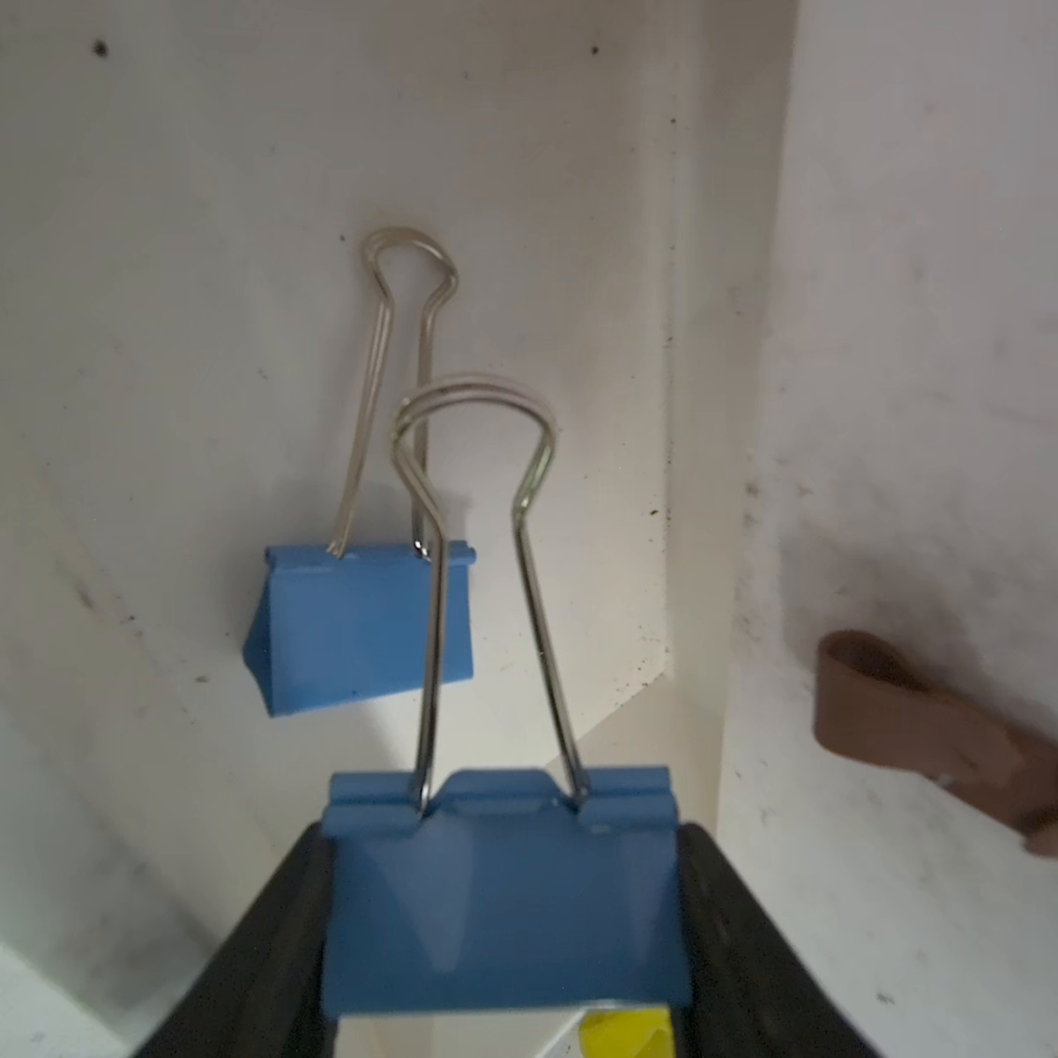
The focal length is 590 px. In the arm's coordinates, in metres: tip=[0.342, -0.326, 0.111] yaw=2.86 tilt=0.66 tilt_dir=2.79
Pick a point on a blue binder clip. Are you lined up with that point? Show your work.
Blue binder clip: pixel (501, 904)
Spot straight below the gripper: (516, 855)
Gap right in the picture: about -0.008 m
Gap up in the picture: about 0.007 m, ignoring height (the point only appears below the landing spot because of the viewpoint)
Picture right, in the arm's axes = (cos(yaw), sin(yaw)) = (cos(2.86), sin(2.86)) = (-0.961, 0.278)
Picture up, in the arm's axes = (-sin(yaw), cos(yaw)) = (-0.278, -0.961)
Move = gap right * picture right + gap up * picture up = -0.008 * (-0.961, 0.278) + 0.007 * (-0.278, -0.961) = (0.006, -0.009) m
Goal = tip + move = (0.342, -0.326) + (0.006, -0.009) = (0.348, -0.335) m
Distance to move = sqrt(0.006^2 + (-0.009)^2) = 0.011 m
Lined up (within 0.02 m)? 0.011 < 0.02, so yes
